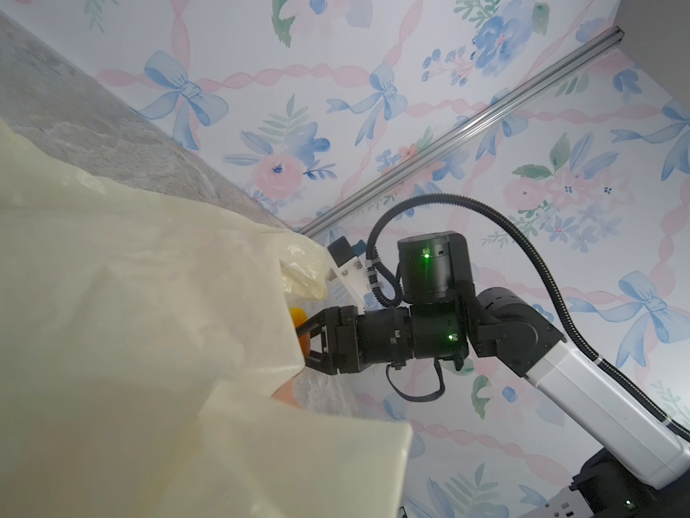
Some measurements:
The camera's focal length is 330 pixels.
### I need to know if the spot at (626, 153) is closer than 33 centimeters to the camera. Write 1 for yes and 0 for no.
0

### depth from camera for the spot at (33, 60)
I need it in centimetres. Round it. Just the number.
40

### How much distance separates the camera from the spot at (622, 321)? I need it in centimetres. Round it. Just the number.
66

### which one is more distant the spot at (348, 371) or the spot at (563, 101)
spot at (563, 101)

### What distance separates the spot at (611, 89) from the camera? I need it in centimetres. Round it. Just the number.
81

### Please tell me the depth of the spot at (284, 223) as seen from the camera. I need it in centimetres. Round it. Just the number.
96

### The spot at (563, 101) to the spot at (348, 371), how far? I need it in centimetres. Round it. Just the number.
90

